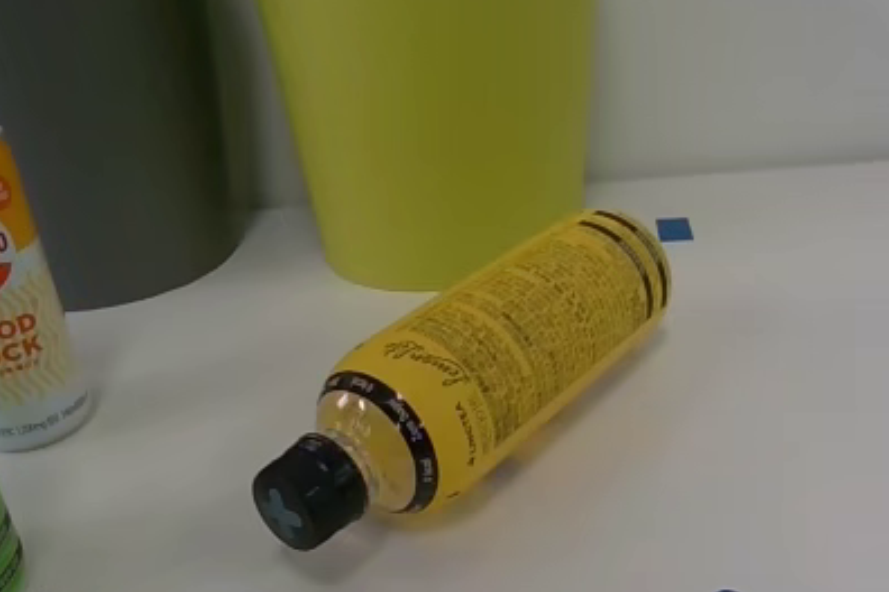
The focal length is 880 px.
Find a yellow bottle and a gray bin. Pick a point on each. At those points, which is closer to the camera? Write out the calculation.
Yellow bottle: pixel (434, 402), depth ≈ 28.2 cm
Gray bin: pixel (90, 23), depth ≈ 45.9 cm
Compare the depths: 28.2 < 45.9
Answer: yellow bottle
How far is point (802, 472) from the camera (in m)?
0.31
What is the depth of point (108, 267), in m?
0.52
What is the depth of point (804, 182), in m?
0.57
